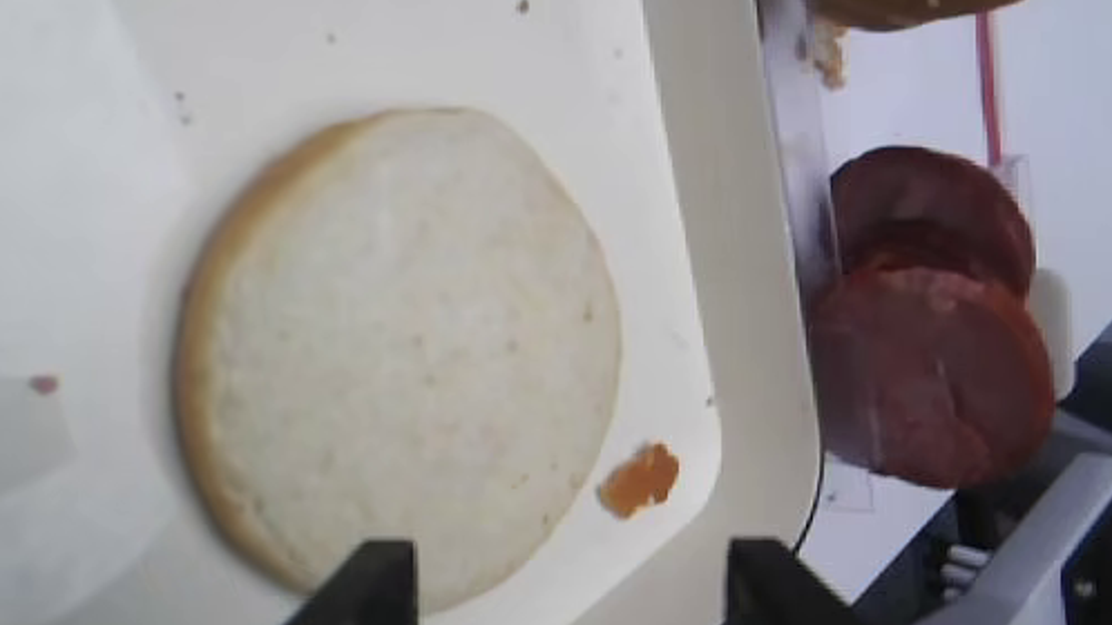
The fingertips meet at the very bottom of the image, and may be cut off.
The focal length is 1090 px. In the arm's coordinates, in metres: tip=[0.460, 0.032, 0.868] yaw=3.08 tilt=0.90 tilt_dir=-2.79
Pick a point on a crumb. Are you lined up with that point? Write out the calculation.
Crumb: at (641, 483)
Going straight down, the gripper lands at: (178, 526)
Error right in the picture ≈ 0.115 m
Error up in the picture ≈ -0.007 m (measured in the arm's xy plane; from this camera angle, the point appears above the landing spot)
Picture right, in the arm's axes = (cos(yaw), sin(yaw)) = (cos(3.08), sin(3.08)) = (-0.998, 0.062)
Picture up, in the arm's axes = (-sin(yaw), cos(yaw)) = (-0.062, -0.998)
Move = error right · picture right + error up · picture up = 0.115 · (-0.998, 0.062) + (-0.007) · (-0.062, -0.998) = (-0.114, 0.014) m
New position = tip + move = (0.460, 0.032) + (-0.114, 0.014) = (0.346, 0.046) m
Distance to move = √((-0.114)² + 0.014²) = 0.115 m
Lined up (within 0.02 m)? 0.115 ≥ 0.02, so no
